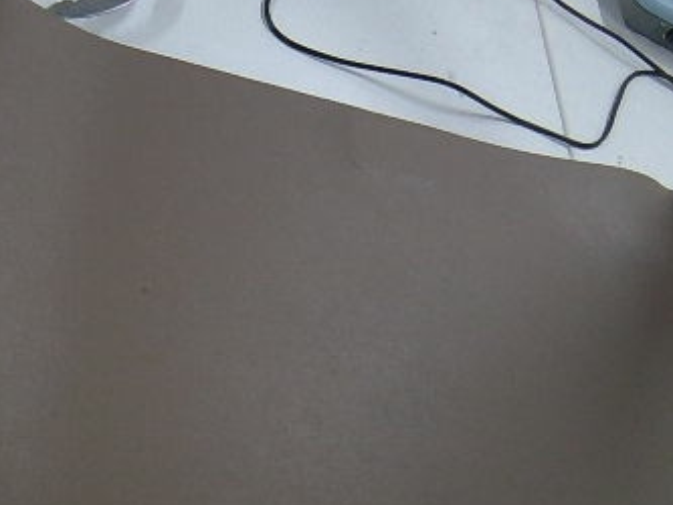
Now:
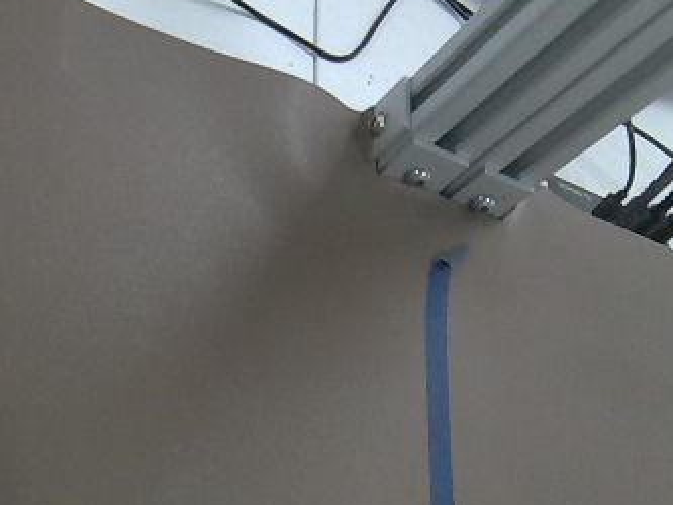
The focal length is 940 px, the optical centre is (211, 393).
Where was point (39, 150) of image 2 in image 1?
[444, 257]
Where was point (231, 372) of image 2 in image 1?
[635, 426]
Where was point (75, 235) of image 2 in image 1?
[488, 323]
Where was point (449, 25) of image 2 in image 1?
out of view
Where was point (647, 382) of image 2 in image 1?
out of view
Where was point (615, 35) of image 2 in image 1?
out of view
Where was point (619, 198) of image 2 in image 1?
out of view
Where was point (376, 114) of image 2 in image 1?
out of view
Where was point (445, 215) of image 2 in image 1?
out of view
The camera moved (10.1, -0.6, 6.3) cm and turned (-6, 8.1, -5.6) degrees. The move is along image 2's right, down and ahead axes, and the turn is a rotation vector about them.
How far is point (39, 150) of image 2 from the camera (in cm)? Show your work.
In image 1: (444, 257)
Lens distortion: small
Without the rotation = (444, 257) rotated by (6, -8.1, 5.6) degrees = (327, 176)
Disparity in x = 327 - 39 = 288 px
Pixels from centre = 327 - 211 = 116 px
Depth = (focal length * move right - pixels from centre * move ahead) / disparity = (940 * 10.1 - 116 * 6.3) / 288 = (9494 - 730.8) / 288 = 8763.2 / 288 = 30.4 cm
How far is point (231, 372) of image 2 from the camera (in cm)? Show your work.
In image 1: (635, 426)
Lens distortion: small
Without the rotation = (635, 426) rotated by (6, -8.1, 5.6) degrees = (483, 361)
Disparity in x = 483 - 231 = 252 px
Pixels from centre = 483 - 211 = 272 px
Depth = (focal length * move right - pixels from centre * move ahead) / disparity = (940 * 10.1 - 272 * 6.3) / 252 = (9494 - 1713.6) / 252 = 7780.4 / 252 = 30.9 cm
